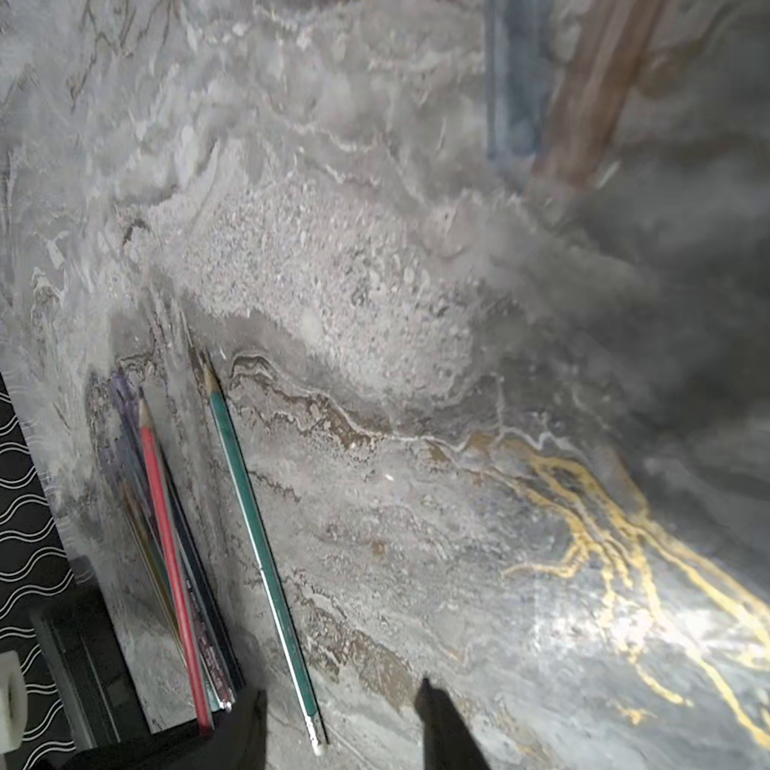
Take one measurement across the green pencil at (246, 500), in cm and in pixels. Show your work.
Physical span ~ 18.2 cm
Edge pixels: (204, 358), (322, 751)
Span in pixels = sqrt((322 - 204)**2 + (751 - 358)**2) = 410 px
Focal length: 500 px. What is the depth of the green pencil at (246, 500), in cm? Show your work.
Distance = focal length * physical span / span in pixels = 500 * 18.2 / 410 = 22.2 cm
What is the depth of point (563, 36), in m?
0.092
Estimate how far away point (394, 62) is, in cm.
11.9
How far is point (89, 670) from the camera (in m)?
0.569
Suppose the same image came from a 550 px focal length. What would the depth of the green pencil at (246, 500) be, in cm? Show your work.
Distance = focal length * physical span / span in pixels = 550 * 18.2 / 410 = 24.4 cm
